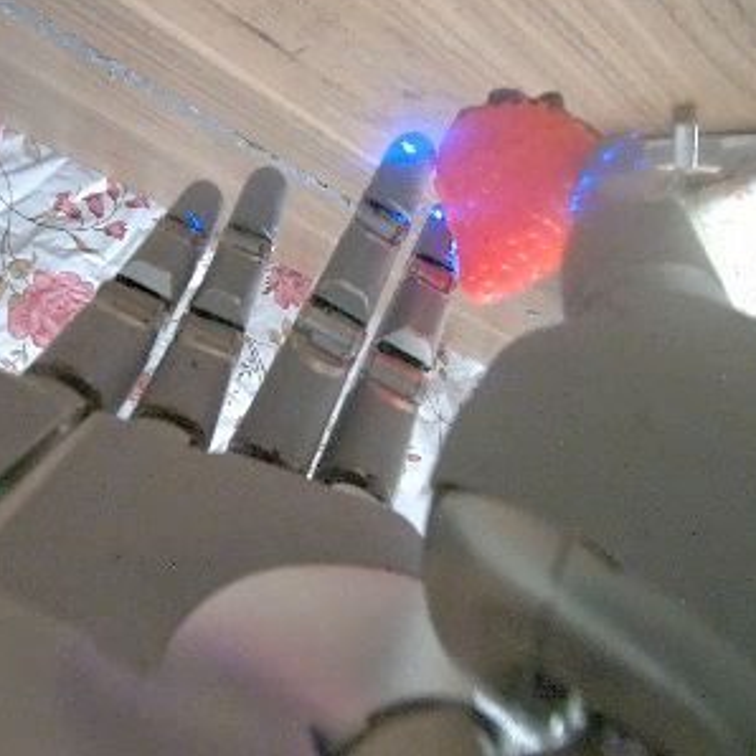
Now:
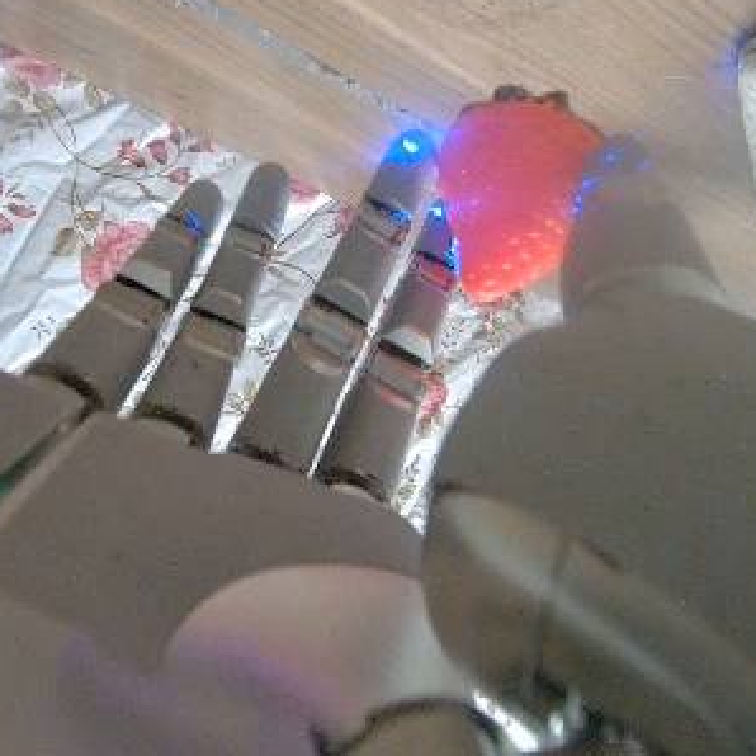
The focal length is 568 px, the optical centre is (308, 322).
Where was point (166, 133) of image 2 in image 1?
[103, 188]
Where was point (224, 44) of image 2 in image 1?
[158, 115]
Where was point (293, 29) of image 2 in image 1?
[220, 109]
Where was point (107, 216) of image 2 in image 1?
[39, 266]
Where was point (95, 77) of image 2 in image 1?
[33, 132]
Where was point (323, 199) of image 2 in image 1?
hidden
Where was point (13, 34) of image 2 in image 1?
out of view
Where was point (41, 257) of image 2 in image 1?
out of view
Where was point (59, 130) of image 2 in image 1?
out of view
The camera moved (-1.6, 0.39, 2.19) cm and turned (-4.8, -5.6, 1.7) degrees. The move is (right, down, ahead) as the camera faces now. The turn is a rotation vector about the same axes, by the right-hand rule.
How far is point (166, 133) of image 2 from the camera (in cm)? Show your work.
Match in image 1: (103, 188)
Lens distortion: small, but non-square pixels can throw off triangulation
Depth by eye ≈ 57.8 cm
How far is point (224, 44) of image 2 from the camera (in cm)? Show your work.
Match in image 1: (158, 115)
Lens distortion: small, but non-square pixels can throw off triangulation
Depth by eye ≈ 36.9 cm
